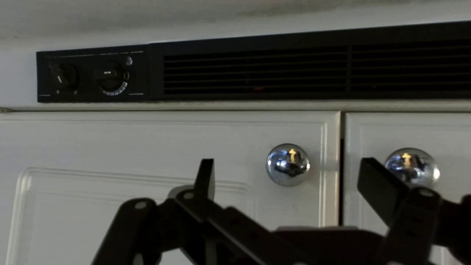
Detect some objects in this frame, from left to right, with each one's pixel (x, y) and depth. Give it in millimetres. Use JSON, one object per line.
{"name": "white cabinet door", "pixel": [64, 178], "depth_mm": 270}
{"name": "silver round knob", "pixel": [287, 165], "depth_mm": 197}
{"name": "black heater vent panel", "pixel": [318, 69], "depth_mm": 203}
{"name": "silver round knob", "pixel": [413, 165], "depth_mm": 178}
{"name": "black heater vent panel", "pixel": [445, 66], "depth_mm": 181}
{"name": "white cabinet door", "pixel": [446, 137], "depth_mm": 191}

